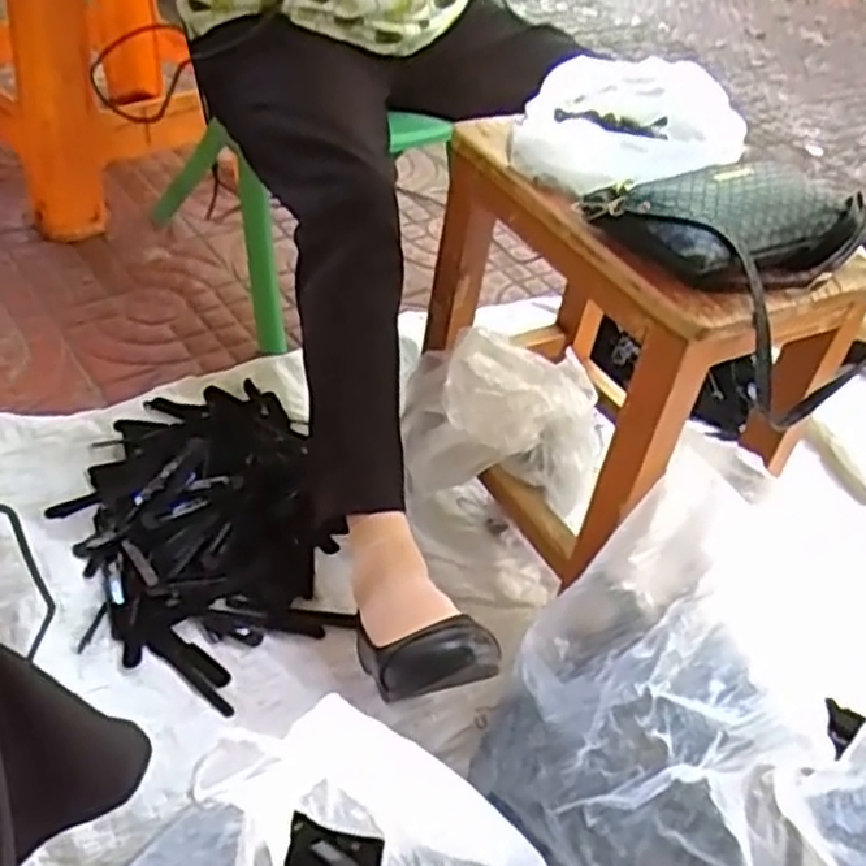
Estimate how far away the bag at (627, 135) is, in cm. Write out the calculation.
Edge pixels: (509, 162), (739, 114)
Physical span ≈ 19.8 cm
Span in pixels = sqrt((739 - 509)^2 + (162 - 114)^2) = 235 px
Focal length ≈ 920 px
Distance from the camera = focal length * physical span / span in pixels = 920 * 19.8 / 235 = 77.5 cm
